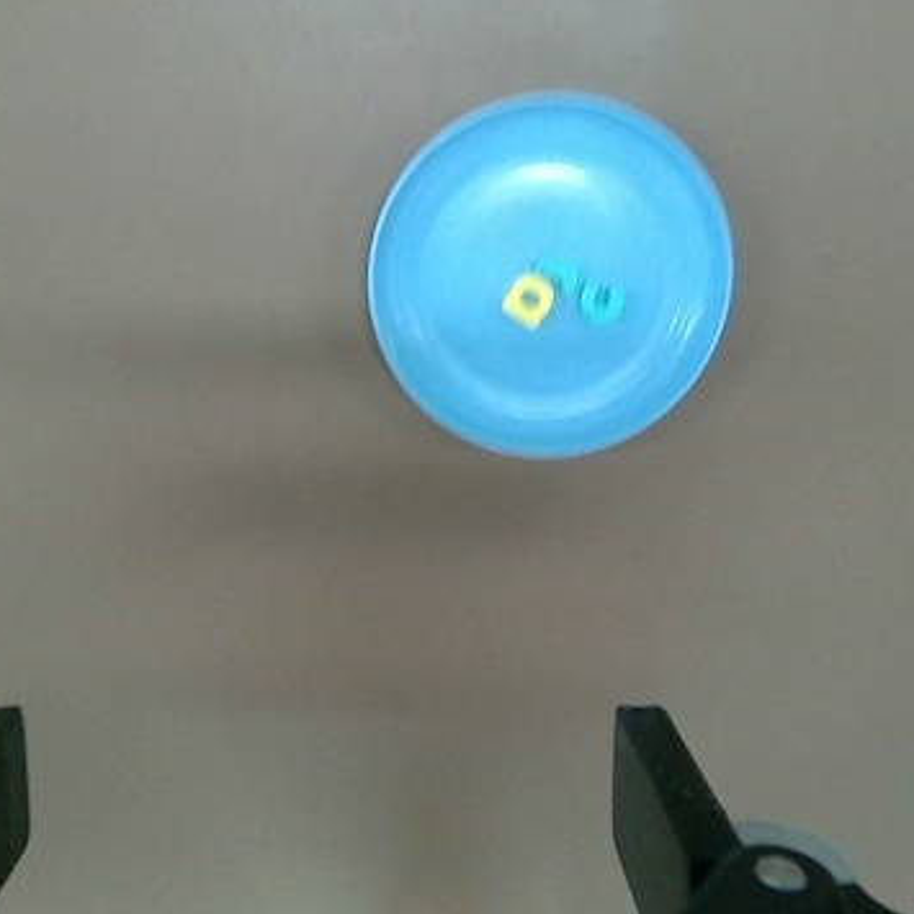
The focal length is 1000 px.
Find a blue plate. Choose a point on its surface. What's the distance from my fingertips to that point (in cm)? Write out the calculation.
Where the fingertips would meet: pixel (323, 728), depth ≈ 16.4 cm
Blue plate: pixel (552, 248), depth ≈ 55.8 cm
Forward = object depth − fingertip depth = 55.8 − 16.4 = 39.4 cm
Right of the fingertips ≈ 10.3 cm
Down from the fingertips ≈ -12.0 cm
Distance = √(forward² + right² + down²) = √(39.4² + 10.3² + (-12.0)²) = 42.5 cm
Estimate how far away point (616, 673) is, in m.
0.616
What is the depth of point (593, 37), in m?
0.538
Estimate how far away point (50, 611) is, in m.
0.618
